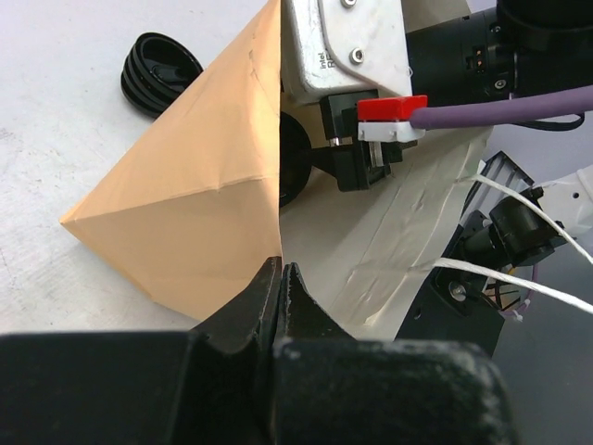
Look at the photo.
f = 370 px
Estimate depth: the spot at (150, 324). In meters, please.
0.345 m
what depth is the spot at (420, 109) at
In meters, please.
0.121 m
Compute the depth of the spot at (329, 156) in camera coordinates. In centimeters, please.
20.0 cm
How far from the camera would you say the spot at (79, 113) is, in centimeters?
41.9 cm
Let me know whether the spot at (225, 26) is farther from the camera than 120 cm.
no
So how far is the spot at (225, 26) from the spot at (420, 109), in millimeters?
582 mm
